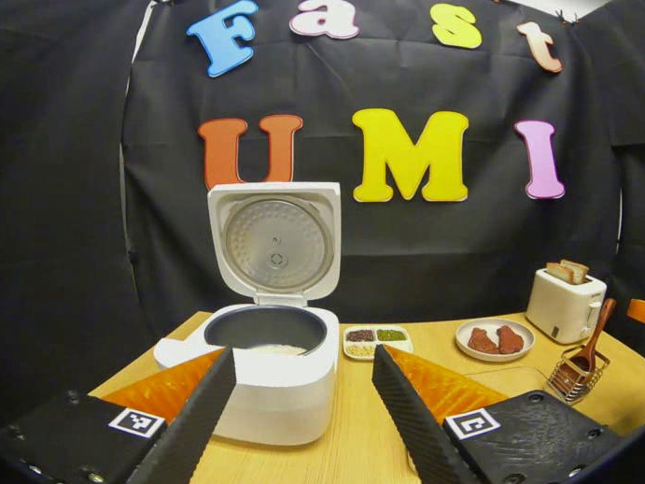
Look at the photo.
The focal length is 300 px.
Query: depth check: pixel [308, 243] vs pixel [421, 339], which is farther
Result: Pixel [421, 339].
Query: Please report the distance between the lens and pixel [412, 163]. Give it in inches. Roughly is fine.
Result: 32 inches.
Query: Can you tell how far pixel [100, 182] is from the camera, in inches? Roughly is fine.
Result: 28 inches.
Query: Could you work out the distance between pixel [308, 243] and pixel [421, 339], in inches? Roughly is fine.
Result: 16 inches.
